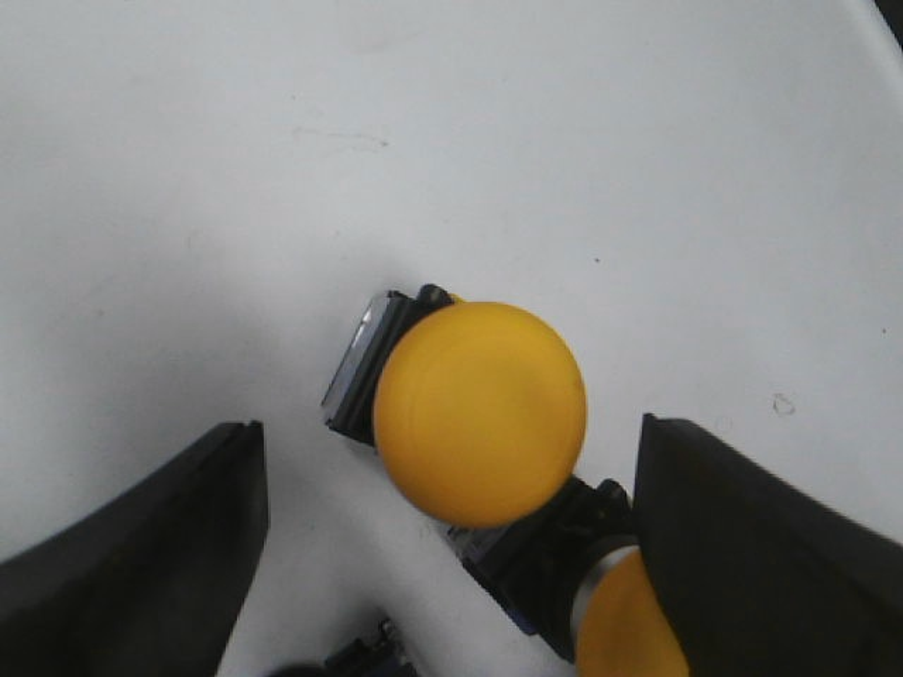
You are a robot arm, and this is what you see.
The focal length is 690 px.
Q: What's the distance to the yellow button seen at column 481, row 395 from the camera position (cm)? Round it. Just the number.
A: 12
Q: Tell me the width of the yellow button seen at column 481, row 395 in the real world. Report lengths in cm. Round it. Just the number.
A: 4
